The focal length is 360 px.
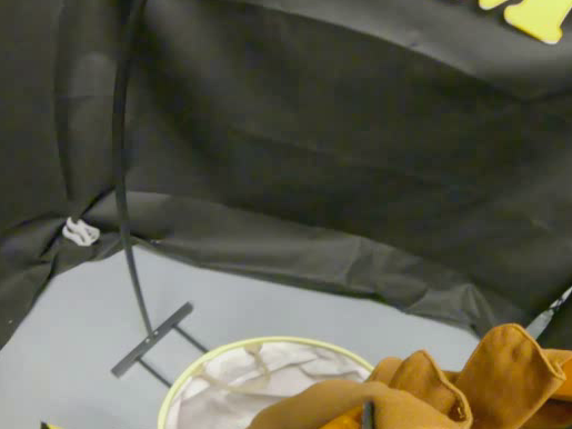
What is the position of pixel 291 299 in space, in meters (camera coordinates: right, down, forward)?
(0.013, 0.344, 1.248)

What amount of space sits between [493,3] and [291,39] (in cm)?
37.4

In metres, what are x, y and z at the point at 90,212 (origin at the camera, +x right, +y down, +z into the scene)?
(-0.649, -0.027, 1.042)

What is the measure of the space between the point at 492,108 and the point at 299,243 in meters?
0.77

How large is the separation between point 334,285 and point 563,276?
811 mm

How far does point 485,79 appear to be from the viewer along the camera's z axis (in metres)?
0.56

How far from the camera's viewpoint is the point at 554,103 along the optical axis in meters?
0.55

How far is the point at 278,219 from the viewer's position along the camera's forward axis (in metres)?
1.10

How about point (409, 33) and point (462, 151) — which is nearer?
point (409, 33)

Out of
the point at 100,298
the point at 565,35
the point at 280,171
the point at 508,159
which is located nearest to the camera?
the point at 565,35

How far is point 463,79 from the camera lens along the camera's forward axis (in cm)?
58.0

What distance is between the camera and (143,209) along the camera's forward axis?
1129 millimetres

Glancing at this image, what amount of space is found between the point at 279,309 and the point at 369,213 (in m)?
0.53

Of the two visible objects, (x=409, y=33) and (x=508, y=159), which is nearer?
(x=409, y=33)

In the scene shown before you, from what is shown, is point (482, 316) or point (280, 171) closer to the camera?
point (280, 171)

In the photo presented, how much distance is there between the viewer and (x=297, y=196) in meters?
0.95

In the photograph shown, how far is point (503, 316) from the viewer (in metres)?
1.05

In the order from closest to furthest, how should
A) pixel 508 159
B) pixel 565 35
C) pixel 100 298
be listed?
1. pixel 565 35
2. pixel 508 159
3. pixel 100 298

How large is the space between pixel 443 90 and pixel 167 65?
576 millimetres

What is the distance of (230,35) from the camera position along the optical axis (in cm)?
61.3

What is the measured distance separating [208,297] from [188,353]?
252mm

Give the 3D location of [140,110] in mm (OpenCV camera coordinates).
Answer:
(-369, -287, 789)

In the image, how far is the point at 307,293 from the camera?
1.27 m
